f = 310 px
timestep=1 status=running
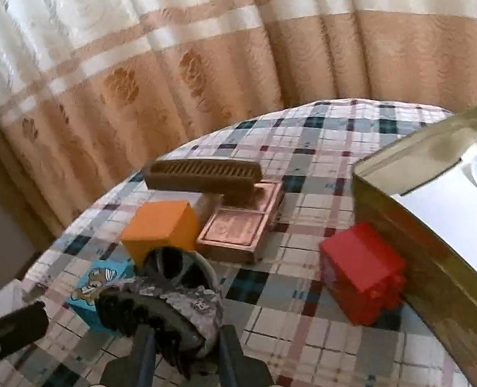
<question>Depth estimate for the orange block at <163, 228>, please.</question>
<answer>7.3 in</answer>
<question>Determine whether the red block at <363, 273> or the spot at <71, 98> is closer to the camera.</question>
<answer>the red block at <363, 273></answer>
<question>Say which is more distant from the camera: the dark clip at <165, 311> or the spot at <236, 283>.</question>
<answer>the spot at <236, 283></answer>
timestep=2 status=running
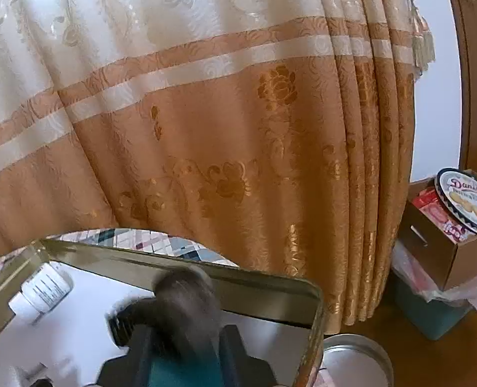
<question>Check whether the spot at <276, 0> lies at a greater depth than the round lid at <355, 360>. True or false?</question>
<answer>false</answer>
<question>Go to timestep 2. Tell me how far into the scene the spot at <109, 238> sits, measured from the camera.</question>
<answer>12.7 in</answer>
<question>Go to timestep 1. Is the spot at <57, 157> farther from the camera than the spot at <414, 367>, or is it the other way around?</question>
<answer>the spot at <57, 157></answer>
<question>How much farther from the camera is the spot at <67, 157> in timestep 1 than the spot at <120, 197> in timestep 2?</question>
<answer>13.4 in</answer>
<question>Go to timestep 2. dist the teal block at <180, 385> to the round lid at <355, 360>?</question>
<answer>27.7 in</answer>
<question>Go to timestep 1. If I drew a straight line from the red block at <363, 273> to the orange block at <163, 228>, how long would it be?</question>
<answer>4.7 in</answer>
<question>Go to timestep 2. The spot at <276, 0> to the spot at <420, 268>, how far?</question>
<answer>26.4 in</answer>
